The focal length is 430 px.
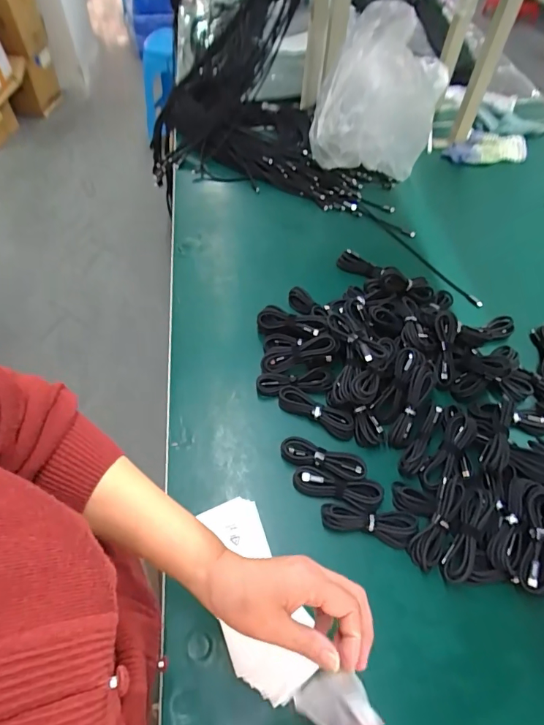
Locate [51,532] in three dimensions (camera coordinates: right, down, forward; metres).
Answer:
(-0.105, 0.081, 0.208)

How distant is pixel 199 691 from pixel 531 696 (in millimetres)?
338

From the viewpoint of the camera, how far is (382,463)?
0.59m

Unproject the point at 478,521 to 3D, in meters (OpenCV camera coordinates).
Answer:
(0.243, 0.187, 0.510)

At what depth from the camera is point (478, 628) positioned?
0.47 meters

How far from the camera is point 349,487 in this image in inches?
21.47

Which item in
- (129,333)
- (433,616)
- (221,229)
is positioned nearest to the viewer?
(433,616)

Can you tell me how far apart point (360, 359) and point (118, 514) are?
0.38 m

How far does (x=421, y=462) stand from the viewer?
1.840 feet

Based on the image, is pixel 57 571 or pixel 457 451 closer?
pixel 57 571

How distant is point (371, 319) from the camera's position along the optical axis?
671 millimetres

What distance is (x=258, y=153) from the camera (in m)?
0.90

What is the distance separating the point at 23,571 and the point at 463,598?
47.6 cm

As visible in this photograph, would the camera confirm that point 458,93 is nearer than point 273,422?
No

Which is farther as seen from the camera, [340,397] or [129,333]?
[129,333]

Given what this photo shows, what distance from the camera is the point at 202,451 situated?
1.900 ft

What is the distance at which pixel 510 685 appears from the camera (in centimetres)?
44.8

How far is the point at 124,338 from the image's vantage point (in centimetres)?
203.9

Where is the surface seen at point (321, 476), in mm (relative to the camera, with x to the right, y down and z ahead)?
(63, 145, 553)

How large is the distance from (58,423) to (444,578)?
1.446 feet

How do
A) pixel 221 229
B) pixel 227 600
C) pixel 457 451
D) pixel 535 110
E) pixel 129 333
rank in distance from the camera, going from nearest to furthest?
pixel 227 600 < pixel 457 451 < pixel 221 229 < pixel 535 110 < pixel 129 333

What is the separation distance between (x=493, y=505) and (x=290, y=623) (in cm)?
32.0

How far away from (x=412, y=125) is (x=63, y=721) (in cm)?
96.4
